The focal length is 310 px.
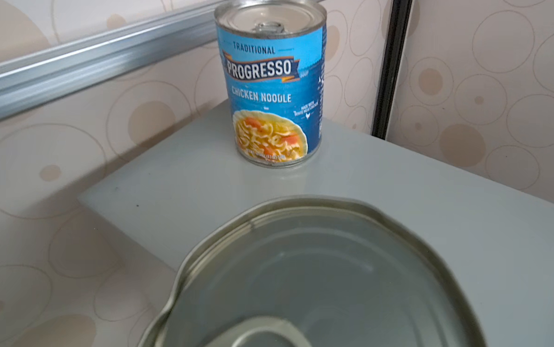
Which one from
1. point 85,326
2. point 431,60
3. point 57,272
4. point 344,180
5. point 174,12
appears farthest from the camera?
point 431,60

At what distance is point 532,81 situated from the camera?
0.530 m

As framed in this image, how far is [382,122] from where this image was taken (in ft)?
2.662

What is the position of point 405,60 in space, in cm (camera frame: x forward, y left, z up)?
(70.9, -30.4, 24.6)

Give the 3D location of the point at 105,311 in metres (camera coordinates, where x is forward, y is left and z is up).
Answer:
(0.486, 0.244, -0.188)

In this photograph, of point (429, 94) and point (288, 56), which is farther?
point (429, 94)

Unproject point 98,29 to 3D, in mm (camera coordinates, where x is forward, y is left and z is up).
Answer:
(323, 166, 127)

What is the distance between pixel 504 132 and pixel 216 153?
61.8 centimetres

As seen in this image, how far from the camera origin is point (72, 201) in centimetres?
38.7

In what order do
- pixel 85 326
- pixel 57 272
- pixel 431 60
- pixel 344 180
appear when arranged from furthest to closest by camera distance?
pixel 431 60, pixel 85 326, pixel 57 272, pixel 344 180

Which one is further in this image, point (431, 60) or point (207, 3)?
point (431, 60)

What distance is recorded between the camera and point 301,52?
223 mm

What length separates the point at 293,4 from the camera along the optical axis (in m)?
0.255

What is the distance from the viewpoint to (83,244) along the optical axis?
1.376 feet

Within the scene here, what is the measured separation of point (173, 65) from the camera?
1.289ft

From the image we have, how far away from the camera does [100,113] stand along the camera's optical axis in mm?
362

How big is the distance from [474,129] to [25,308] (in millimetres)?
812

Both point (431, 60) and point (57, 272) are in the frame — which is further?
point (431, 60)

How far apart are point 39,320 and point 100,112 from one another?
0.851ft

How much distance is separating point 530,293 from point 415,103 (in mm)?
625

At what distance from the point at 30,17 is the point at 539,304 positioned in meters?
0.431

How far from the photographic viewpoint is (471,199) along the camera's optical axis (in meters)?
0.242

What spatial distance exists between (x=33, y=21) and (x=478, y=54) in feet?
2.215
